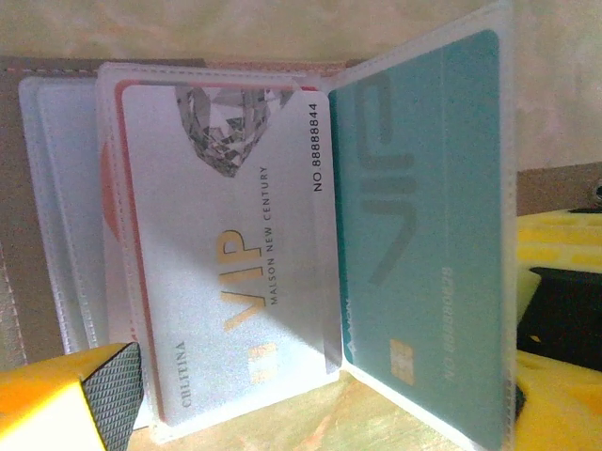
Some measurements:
<question>Vertical misalignment, gripper frame, to the sleeved teal card at [423, 235]: how much and which way? (in cm) Round it.</question>
<answer>3 centimetres up</answer>
<question>In the photo, does the silver card at [226, 263] appear to the left of the hand?</question>
<answer>Yes</answer>
<question>Horizontal alignment with the sleeved teal card at [423, 235] requires moving which way, left or right?</question>
<answer>Right</answer>
<question>My fingers vs the open card holder at [11, 283]: how far apart, left to right? (in cm) Round it.</question>
<answer>8 centimetres to the left</answer>
<question>Which ways, and how much each, should the gripper shift so its fingertips land on the red-edged card at [198, 254]? (in cm) Round it.</question>
<answer>3 centimetres to the left, 2 centimetres up, 1 centimetre forward</answer>
